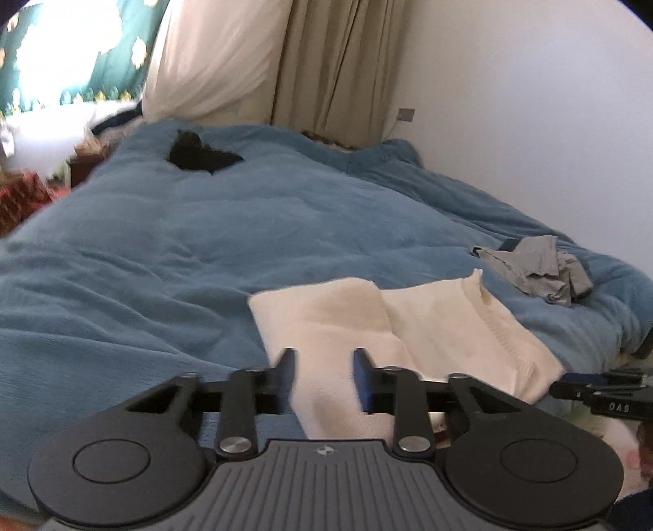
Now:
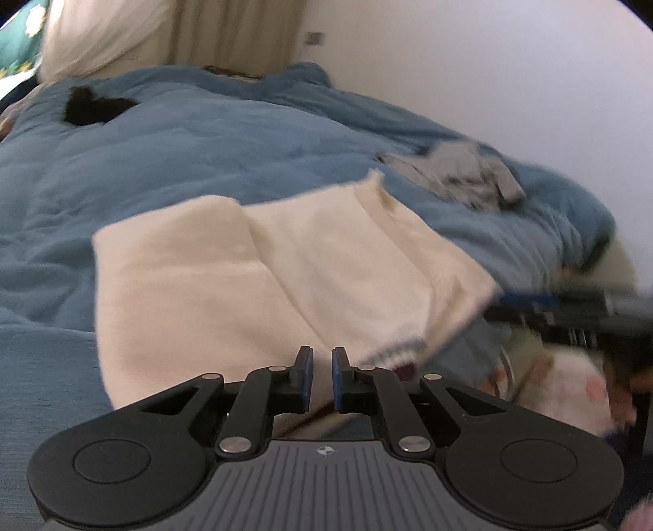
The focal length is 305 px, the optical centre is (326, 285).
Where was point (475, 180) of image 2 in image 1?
[552, 275]
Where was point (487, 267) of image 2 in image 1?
[557, 355]
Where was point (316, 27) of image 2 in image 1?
[407, 104]
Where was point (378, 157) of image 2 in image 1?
[474, 251]
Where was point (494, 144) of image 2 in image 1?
[568, 232]
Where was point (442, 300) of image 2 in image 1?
[523, 379]
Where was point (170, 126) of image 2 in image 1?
[287, 193]
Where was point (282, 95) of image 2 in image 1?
[376, 171]
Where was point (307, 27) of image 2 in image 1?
[399, 103]
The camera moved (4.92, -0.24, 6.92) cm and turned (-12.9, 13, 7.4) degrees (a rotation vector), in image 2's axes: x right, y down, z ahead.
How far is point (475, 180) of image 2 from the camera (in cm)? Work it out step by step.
Same point in image 1: (552, 275)
Lens distortion: too large to triangulate
Depth by eye ~ 41.4 cm
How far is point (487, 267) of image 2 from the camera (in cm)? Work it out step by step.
Same point in image 1: (557, 355)
Lens distortion: too large to triangulate
Depth by eye ~ 27.9 cm
